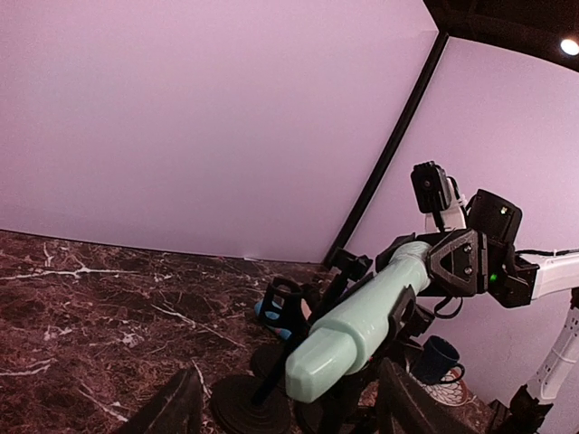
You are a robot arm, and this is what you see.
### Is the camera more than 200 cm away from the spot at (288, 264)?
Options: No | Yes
No

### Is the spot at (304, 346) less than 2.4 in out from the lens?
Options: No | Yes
No

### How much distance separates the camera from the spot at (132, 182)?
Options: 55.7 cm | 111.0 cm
55.7 cm

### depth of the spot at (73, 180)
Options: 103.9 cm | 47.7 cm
47.7 cm

